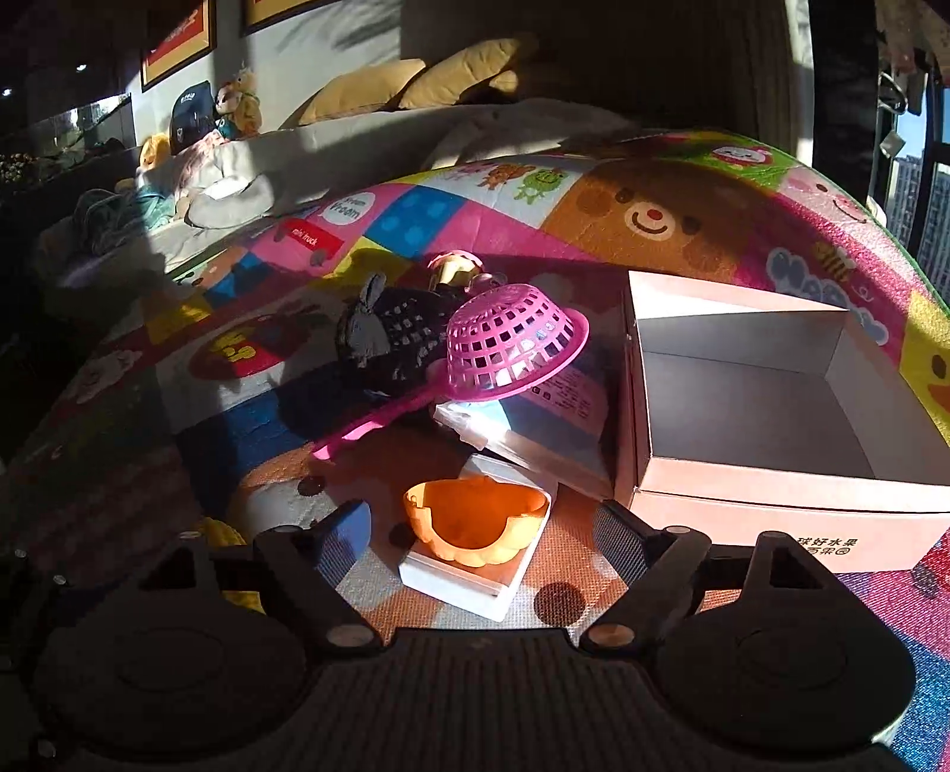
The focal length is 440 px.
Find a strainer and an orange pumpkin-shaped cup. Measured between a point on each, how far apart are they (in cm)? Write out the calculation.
Strainer: pixel (509, 339), depth: about 19.7 cm
Orange pumpkin-shaped cup: pixel (473, 521), depth: about 17.2 cm
Difference across the image: about 7.7 cm
Depth difference = 19.7 - 17.2 = 2.5 cm
Straight-line distance = sqrt(difference across the image^2 + depth difference^2) = sqrt(7.7^2 + 2.5^2) = 8.1 cm
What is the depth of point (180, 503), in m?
0.21
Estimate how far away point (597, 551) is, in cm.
19.6
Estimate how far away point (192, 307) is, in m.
0.52
